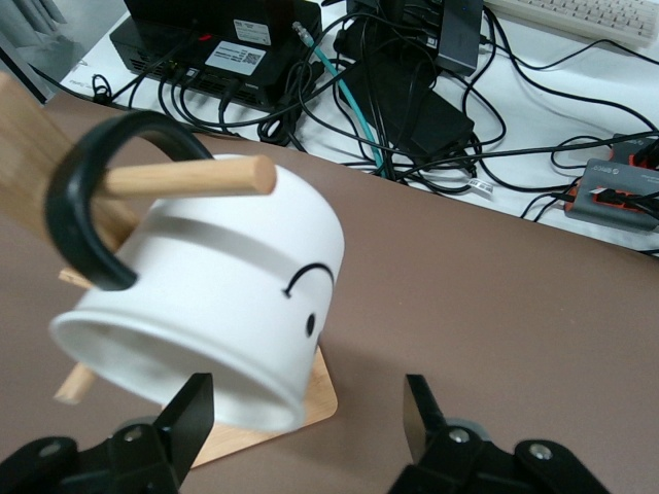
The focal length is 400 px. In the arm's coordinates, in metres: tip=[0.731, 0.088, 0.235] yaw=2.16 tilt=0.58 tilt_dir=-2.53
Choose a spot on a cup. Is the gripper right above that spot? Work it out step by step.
Cup: pixel (217, 308)
Going straight down, the gripper lands at: (307, 402)
Gap right in the image: about -0.022 m
Gap up in the image: about 0.018 m
Image right, in the arm's axes = (cos(yaw), sin(yaw)) = (cos(2.16), sin(2.16)) = (-0.556, 0.831)
Image up, in the arm's axes = (-sin(yaw), cos(yaw)) = (-0.831, -0.556)
Move = gap right * image right + gap up * image up = -0.022 * (-0.556, 0.831) + 0.018 * (-0.831, -0.556) = (-0.003, -0.028) m
Goal = tip + move = (0.731, 0.088) + (-0.003, -0.028) = (0.728, 0.060) m
Distance to move = sqrt((-0.003)^2 + (-0.028)^2) = 0.028 m
Lined up (within 0.02 m)? 0.028 >= 0.02, so no
